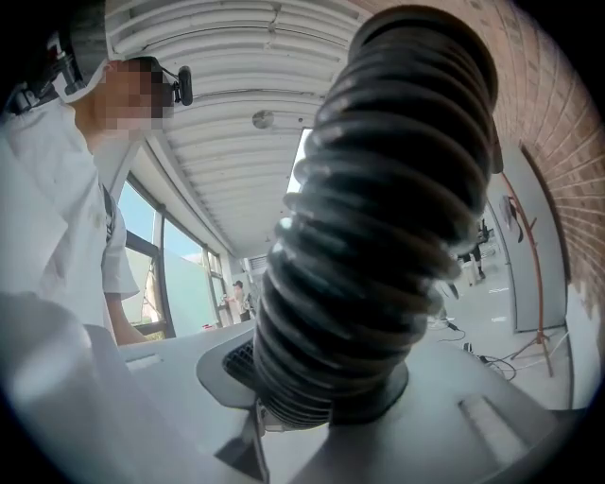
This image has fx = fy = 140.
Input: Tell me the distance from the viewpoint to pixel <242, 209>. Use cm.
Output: roughly 272.5 cm
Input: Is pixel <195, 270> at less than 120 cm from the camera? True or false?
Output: false
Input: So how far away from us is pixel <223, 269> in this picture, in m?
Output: roughly 3.679 m
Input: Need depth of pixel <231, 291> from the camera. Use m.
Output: roughly 3.565 m
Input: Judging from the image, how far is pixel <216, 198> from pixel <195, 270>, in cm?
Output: roughly 138.5 cm
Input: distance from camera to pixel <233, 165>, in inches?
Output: roughly 66.8 in
